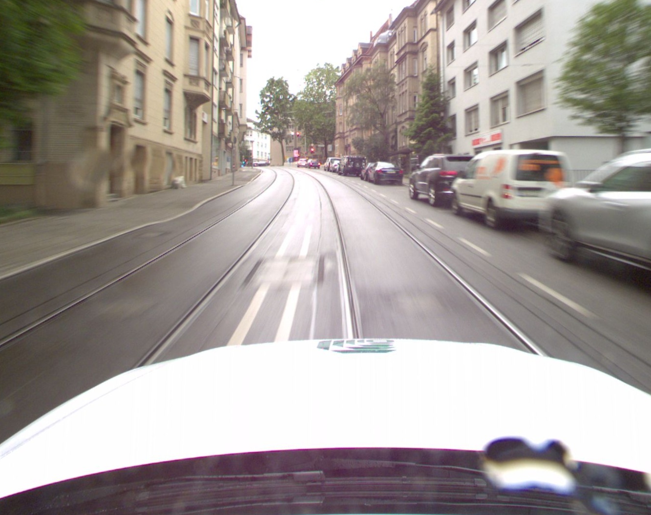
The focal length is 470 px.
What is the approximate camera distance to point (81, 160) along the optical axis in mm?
16583

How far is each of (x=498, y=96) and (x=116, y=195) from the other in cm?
2147

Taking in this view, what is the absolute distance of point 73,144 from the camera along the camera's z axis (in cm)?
1647

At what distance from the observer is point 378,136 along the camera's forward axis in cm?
5429

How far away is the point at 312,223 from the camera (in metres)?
12.2

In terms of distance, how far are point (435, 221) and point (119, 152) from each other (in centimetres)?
1318

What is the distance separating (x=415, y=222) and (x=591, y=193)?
5527mm

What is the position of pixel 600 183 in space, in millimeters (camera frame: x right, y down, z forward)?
(3862, -1004, 6402)

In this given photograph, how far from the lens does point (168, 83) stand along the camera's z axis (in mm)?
23490

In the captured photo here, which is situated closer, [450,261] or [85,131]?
[450,261]

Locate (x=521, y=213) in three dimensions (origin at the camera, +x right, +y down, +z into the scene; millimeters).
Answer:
(4243, -920, 10048)

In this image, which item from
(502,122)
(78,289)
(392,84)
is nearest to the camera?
(78,289)

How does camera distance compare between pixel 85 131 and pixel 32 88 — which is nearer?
pixel 32 88

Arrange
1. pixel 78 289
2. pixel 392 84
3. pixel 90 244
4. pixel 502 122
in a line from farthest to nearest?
pixel 392 84, pixel 502 122, pixel 90 244, pixel 78 289

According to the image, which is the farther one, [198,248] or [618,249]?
[198,248]

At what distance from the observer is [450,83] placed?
3574cm

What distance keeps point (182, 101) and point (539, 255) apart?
2331 cm

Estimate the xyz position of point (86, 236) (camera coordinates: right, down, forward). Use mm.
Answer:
(-5213, -500, 10773)

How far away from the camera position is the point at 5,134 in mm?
12385

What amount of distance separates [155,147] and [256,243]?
14631 millimetres

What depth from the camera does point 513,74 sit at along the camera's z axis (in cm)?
2348

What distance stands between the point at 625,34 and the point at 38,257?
1460 cm

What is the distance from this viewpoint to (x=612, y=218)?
5.95 m
